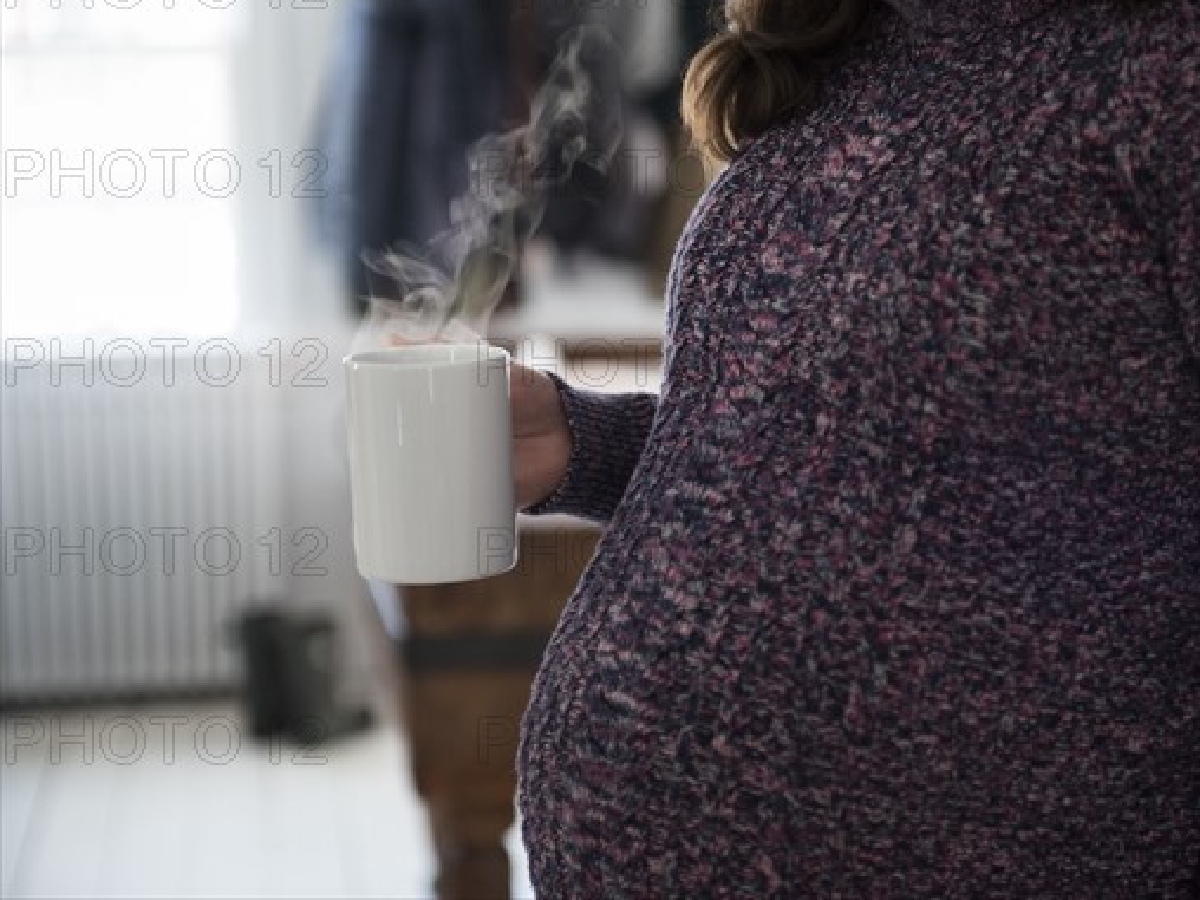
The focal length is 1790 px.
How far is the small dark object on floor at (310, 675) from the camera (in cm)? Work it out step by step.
Edges: (244, 708), (371, 708)
True size ≈ 23.1 cm
Size in pixels = 371 − 244 = 127 px
Depth = focal length × true size ÷ size in pixels = 1790 × 23.1 ÷ 127 = 325.6 cm
